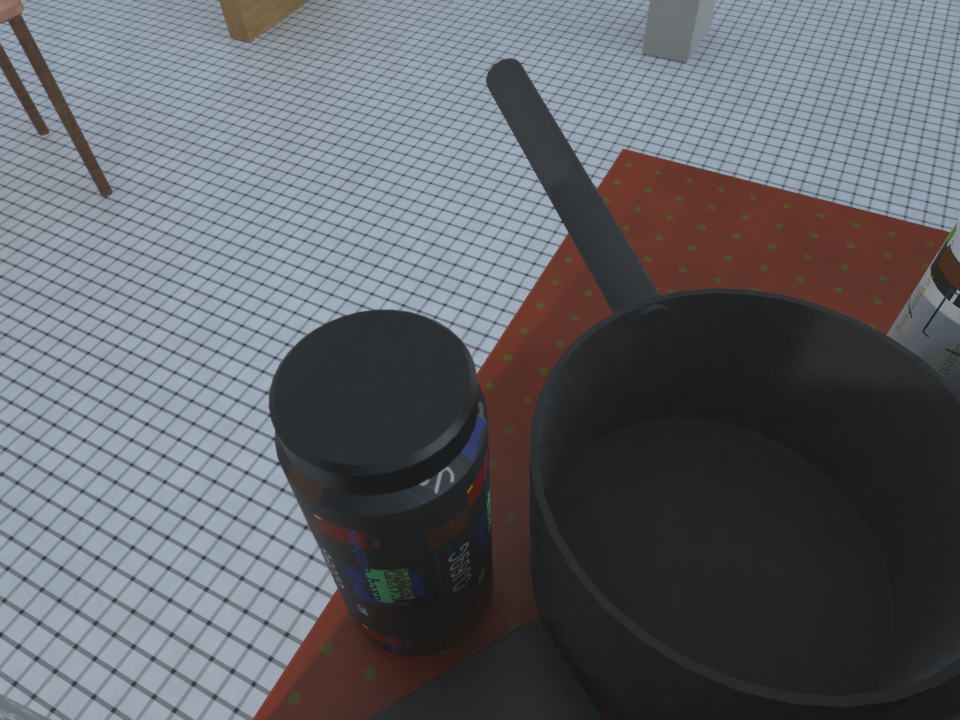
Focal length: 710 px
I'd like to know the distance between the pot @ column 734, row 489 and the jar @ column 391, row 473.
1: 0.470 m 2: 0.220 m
2: 0.220 m
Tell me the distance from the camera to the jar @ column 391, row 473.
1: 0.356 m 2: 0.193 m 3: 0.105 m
2: 0.193 m
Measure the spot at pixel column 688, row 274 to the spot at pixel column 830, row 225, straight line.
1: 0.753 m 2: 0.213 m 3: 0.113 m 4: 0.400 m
3: 0.113 m
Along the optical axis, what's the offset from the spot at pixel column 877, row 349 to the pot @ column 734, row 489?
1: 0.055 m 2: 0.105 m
1: 0.055 m
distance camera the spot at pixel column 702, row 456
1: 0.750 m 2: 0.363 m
2: 0.363 m
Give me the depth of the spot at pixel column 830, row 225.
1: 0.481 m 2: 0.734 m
1: 0.481 m
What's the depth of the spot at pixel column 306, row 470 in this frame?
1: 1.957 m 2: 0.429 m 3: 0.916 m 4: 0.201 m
4: 0.201 m
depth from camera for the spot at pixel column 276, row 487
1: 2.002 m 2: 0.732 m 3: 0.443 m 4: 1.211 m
4: 1.211 m
